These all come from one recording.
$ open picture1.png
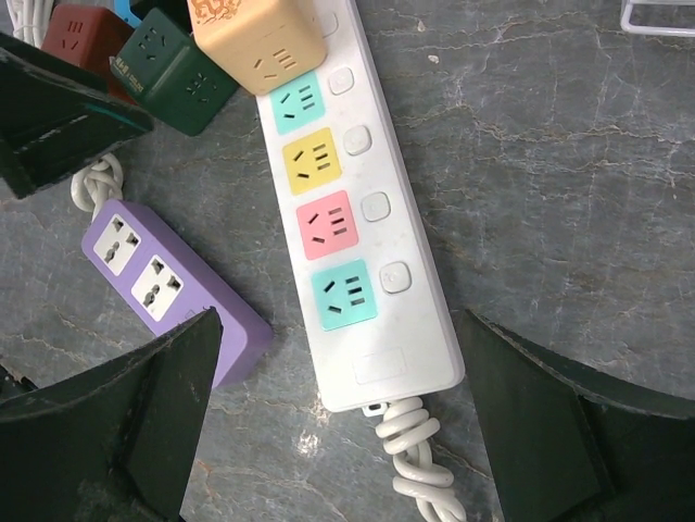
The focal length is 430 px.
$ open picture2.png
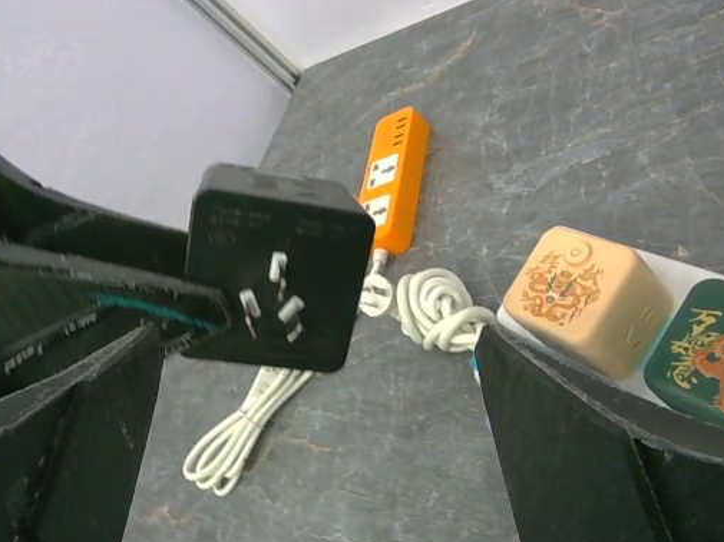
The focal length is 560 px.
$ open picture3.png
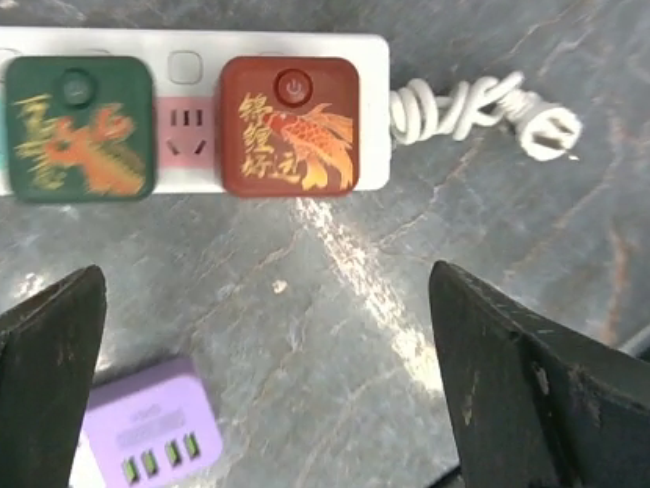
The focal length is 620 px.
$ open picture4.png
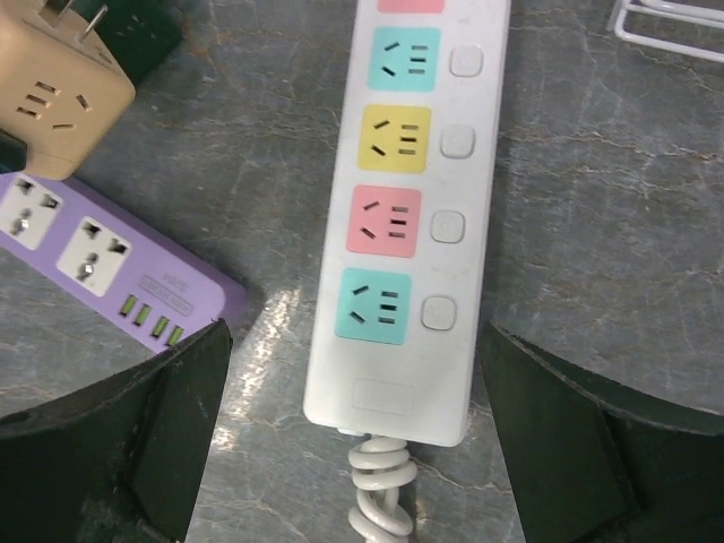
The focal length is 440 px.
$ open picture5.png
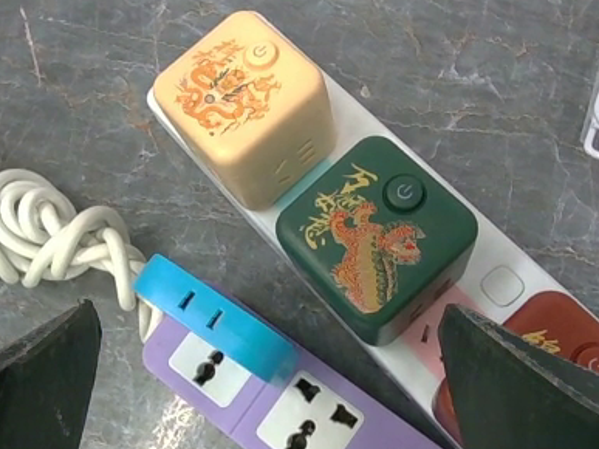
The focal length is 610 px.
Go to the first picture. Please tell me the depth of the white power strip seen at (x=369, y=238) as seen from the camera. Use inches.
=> roughly 9.3 inches
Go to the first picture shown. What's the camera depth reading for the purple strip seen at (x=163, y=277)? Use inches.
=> roughly 11.2 inches
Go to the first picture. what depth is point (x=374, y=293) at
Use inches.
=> roughly 9.1 inches
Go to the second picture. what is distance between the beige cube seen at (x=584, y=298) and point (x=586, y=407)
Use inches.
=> roughly 8.1 inches
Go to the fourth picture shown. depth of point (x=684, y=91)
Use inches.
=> roughly 8.9 inches
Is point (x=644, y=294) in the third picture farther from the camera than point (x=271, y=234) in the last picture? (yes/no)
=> yes
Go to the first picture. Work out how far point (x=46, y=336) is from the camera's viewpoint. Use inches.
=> roughly 14.6 inches
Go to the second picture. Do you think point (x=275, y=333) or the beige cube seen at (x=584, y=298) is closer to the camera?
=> point (x=275, y=333)
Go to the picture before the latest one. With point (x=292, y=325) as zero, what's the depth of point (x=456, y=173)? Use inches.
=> roughly -1.5 inches
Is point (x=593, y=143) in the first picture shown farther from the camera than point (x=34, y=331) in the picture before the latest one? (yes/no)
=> no
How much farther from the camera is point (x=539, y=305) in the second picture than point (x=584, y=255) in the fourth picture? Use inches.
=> 2.7 inches
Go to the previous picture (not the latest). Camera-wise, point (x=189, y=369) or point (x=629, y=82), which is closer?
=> point (x=189, y=369)
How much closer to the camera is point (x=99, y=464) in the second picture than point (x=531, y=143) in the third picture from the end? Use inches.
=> 9.3 inches
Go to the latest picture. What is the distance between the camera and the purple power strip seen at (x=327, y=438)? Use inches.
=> roughly 9.7 inches
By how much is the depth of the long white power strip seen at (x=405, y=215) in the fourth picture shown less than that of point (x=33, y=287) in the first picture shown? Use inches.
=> 6.7 inches
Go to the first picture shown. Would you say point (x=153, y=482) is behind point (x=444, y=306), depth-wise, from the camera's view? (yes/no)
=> no
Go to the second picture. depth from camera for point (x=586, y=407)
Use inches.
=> roughly 3.6 inches
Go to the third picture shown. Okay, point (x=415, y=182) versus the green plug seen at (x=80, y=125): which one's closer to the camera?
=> the green plug seen at (x=80, y=125)
